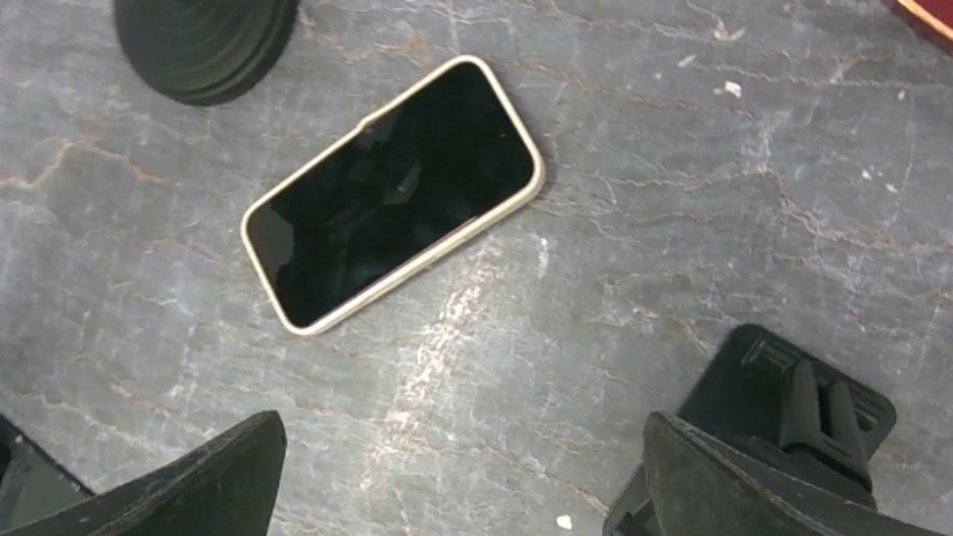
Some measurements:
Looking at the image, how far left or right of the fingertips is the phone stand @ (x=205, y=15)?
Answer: 0.134 m left
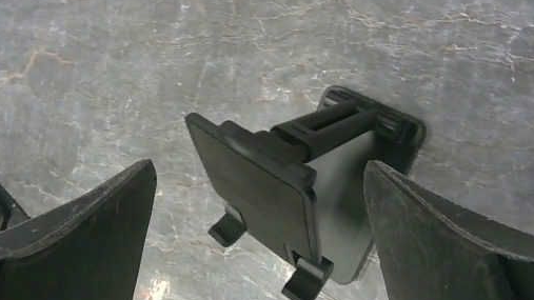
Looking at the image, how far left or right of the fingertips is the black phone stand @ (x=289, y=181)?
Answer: 0.011 m right
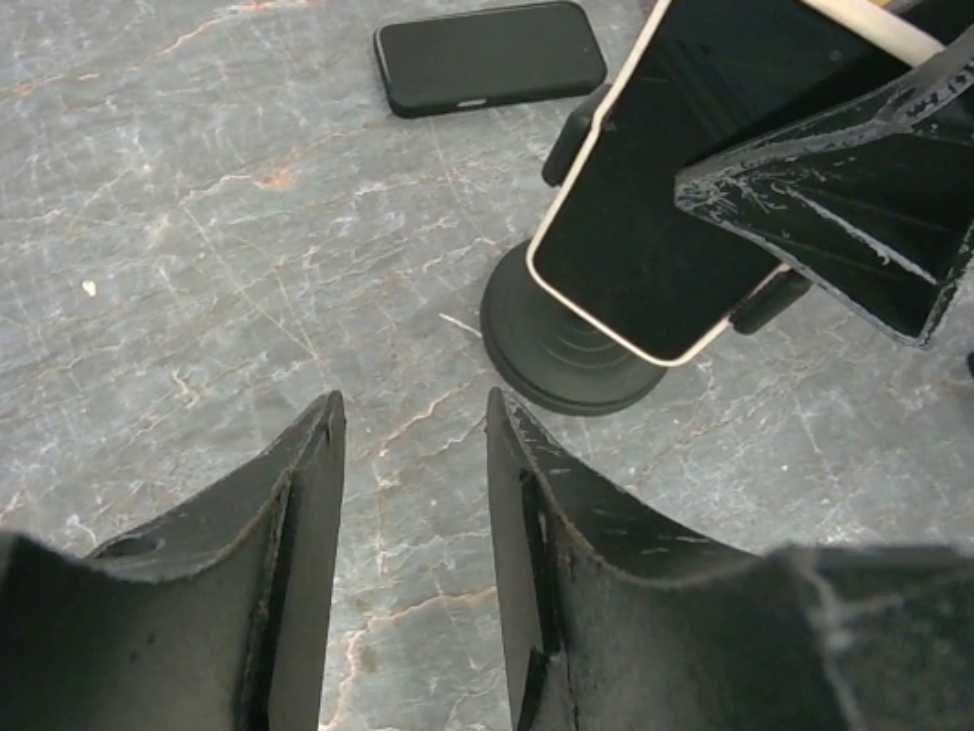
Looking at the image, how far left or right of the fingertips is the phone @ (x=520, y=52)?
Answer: 0.068 m right
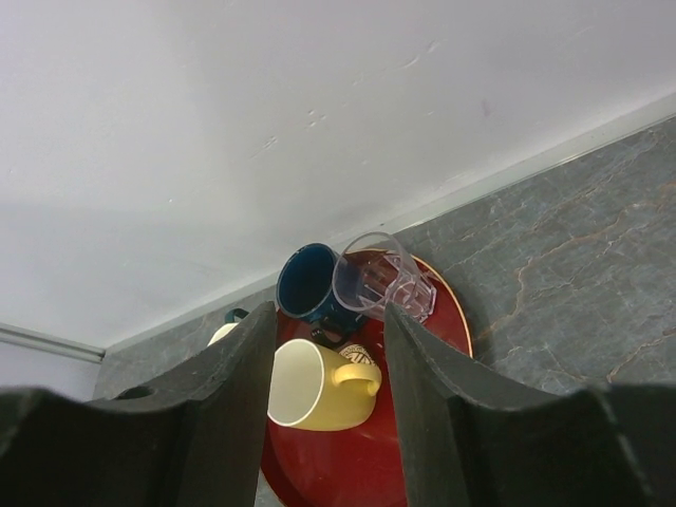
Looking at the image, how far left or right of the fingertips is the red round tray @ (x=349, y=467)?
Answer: 0.016 m right
